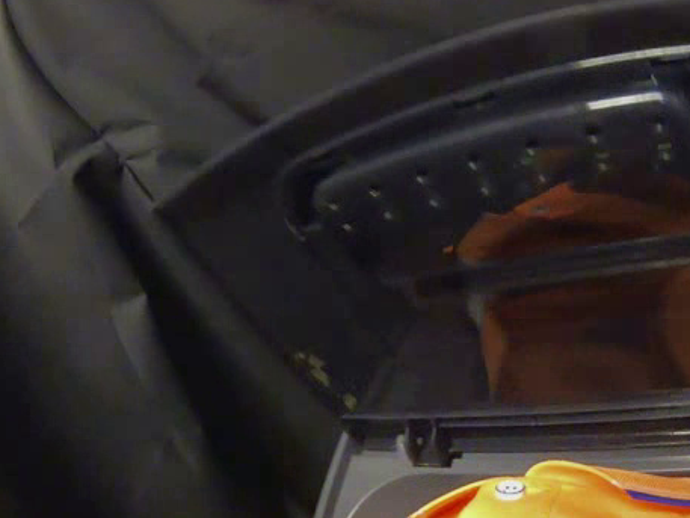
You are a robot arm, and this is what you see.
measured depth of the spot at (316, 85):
22 in
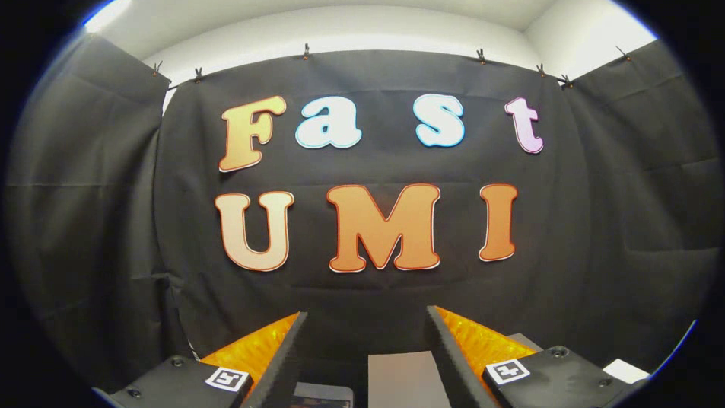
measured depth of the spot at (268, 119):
34 in
